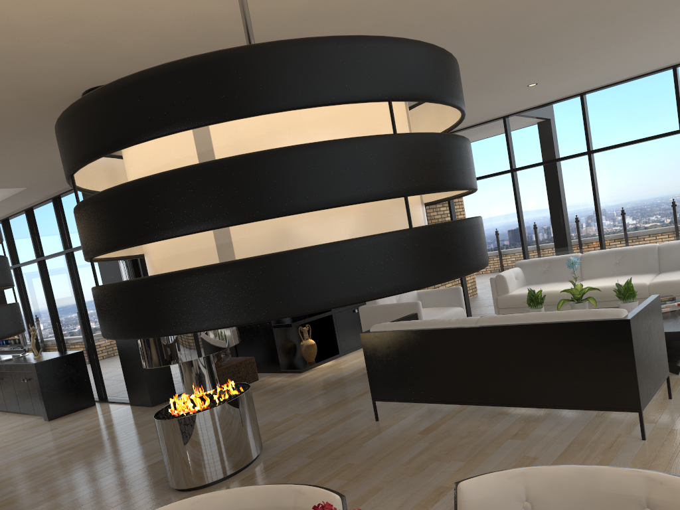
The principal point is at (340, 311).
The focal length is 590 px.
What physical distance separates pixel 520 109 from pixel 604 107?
3.18 feet

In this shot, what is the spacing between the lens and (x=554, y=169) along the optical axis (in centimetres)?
744

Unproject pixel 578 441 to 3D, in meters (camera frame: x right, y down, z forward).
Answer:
(1.50, 0.82, 3.69)

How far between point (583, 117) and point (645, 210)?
1339 millimetres

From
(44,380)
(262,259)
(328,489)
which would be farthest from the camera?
(44,380)

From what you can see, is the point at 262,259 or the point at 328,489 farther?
the point at 328,489

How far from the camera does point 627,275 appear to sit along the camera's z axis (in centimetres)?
673

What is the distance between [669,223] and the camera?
6752 mm

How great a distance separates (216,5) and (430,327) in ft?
8.37

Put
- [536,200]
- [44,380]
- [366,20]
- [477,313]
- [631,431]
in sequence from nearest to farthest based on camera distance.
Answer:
1. [366,20]
2. [631,431]
3. [44,380]
4. [536,200]
5. [477,313]

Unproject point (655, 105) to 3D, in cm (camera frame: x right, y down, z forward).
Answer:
(356, -232, 660)

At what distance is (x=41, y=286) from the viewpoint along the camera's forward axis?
27.4ft

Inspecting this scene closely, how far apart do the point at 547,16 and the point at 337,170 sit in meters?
4.11

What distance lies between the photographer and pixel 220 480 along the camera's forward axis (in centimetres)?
412

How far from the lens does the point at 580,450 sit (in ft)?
11.6

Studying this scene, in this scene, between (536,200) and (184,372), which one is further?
(536,200)

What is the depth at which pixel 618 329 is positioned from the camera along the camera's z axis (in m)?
3.49

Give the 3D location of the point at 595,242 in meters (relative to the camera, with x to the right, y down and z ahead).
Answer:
(3.19, -0.86, 7.30)

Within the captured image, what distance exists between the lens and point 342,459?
13.5 ft

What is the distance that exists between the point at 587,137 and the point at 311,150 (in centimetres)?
742

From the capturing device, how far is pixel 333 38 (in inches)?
22.3

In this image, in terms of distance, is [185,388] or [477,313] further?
[477,313]

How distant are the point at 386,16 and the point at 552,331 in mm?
2174
